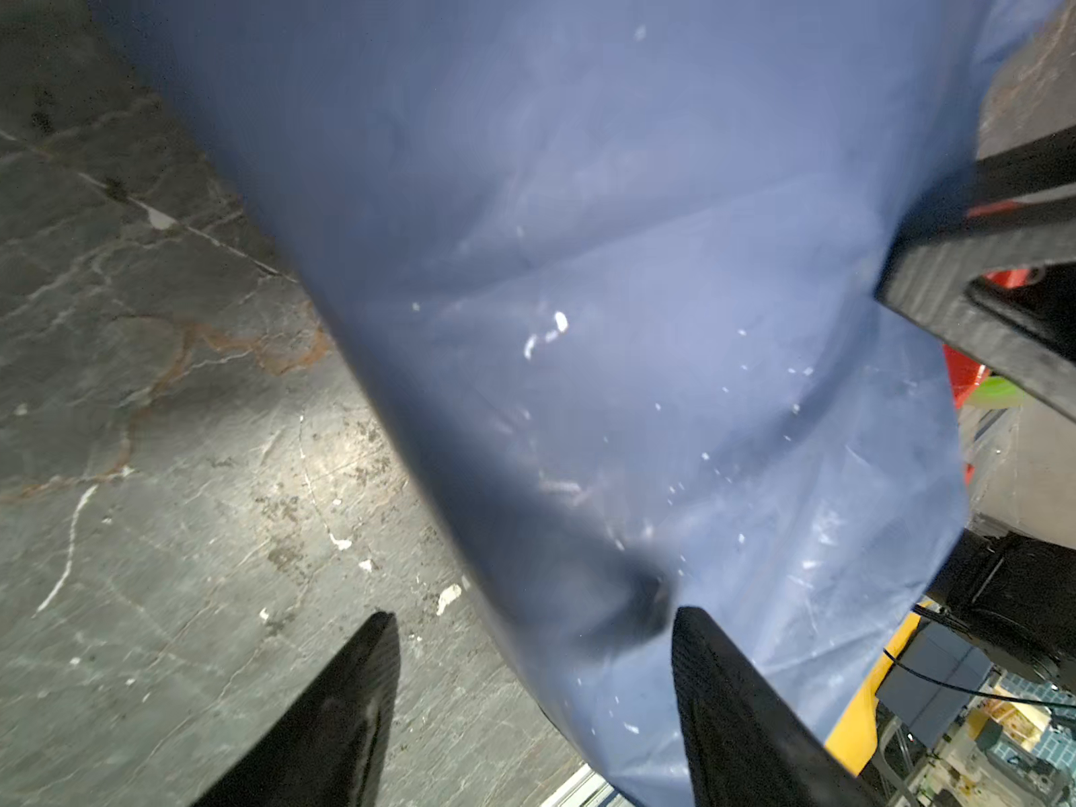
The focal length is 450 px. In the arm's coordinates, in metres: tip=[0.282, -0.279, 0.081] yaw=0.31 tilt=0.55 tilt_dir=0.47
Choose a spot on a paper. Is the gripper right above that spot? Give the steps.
Paper: at (627, 314)
Where the gripper would land: (431, 481)
Offset right in the picture ≈ 0.007 m
Offset up in the picture ≈ 0.068 m
Picture right, in the arm's axes = (cos(yaw), sin(yaw)) = (cos(0.31), sin(0.31)) = (0.952, 0.305)
Picture up, in the arm's axes = (-sin(yaw), cos(yaw)) = (-0.305, 0.952)
Move = offset right × picture right + offset up × picture up = 0.007 × (0.952, 0.305) + 0.068 × (-0.305, 0.952) = (-0.014, 0.067) m
New position = tip + move = (0.282, -0.279) + (-0.014, 0.067) = (0.268, -0.212) m
Length of the move = √((-0.014)² + 0.067²) = 0.068 m
Lined up (within 0.02 m)? 0.068 ≥ 0.02, so no
